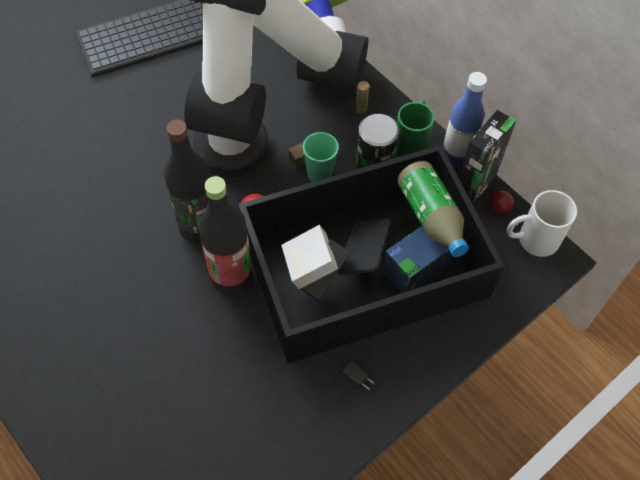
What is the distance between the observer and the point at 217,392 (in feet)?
4.431

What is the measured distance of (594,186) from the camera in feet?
5.976

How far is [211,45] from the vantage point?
4.470 ft

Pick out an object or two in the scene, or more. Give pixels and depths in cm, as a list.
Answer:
- block (297, 155): 155.2 cm

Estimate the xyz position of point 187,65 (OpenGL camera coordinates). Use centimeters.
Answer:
(-27.7, 36.5, -169.6)

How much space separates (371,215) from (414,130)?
0.176 m

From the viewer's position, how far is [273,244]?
4.876 feet

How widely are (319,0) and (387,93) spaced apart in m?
0.231

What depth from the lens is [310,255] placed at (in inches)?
52.73

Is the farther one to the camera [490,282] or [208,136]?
[208,136]

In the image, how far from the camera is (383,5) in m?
2.063

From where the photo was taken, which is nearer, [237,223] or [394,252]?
[237,223]

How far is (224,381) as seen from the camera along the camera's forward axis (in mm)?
1360

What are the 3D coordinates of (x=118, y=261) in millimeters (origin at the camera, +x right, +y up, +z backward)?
(-365, -39, -1468)

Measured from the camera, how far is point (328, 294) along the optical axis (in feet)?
4.719

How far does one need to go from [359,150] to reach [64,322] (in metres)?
0.615

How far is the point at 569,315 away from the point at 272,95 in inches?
42.87

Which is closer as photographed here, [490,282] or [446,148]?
[490,282]
